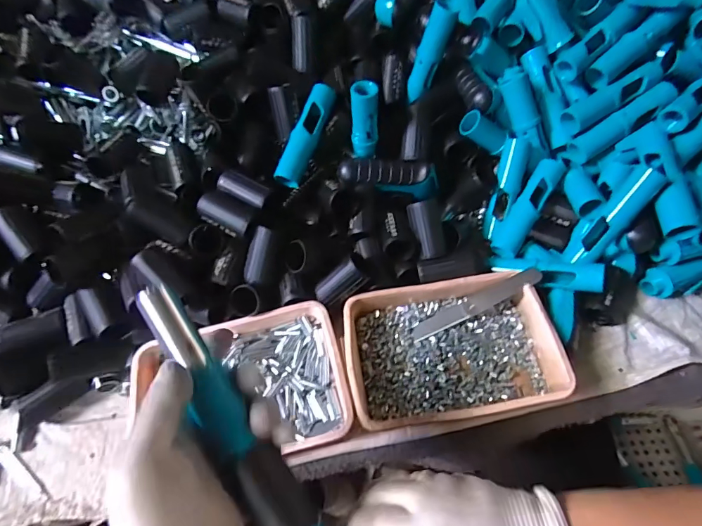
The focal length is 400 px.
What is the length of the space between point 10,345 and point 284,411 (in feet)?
0.914

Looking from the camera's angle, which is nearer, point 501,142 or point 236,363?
point 236,363

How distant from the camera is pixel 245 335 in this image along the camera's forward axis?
422 mm

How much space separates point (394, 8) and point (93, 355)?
51.7 cm

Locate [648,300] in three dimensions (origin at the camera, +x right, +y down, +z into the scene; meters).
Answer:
(0.334, 0.042, 0.447)

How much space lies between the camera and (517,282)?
1.401ft

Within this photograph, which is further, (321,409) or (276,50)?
(276,50)

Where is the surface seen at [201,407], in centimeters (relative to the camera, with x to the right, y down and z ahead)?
(-9.1, 8.8, 24.2)

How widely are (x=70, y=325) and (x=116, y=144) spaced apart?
0.212 metres

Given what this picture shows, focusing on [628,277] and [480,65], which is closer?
[628,277]

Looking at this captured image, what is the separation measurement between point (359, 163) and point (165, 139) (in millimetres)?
272

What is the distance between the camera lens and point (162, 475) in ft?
0.673

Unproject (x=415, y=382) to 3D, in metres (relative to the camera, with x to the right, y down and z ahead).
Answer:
(0.065, 0.122, 0.405)

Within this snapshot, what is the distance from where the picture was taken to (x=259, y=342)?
0.423 m

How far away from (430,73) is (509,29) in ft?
0.355

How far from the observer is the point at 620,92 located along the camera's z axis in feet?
1.481

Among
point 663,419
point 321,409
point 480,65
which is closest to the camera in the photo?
point 321,409

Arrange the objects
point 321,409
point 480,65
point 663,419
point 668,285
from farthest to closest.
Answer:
point 663,419, point 480,65, point 668,285, point 321,409

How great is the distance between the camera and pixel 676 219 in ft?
1.274

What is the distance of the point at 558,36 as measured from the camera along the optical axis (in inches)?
18.84

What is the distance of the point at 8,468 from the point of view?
0.385 meters

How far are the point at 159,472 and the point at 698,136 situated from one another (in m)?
0.582

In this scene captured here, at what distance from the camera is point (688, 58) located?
47.7 cm
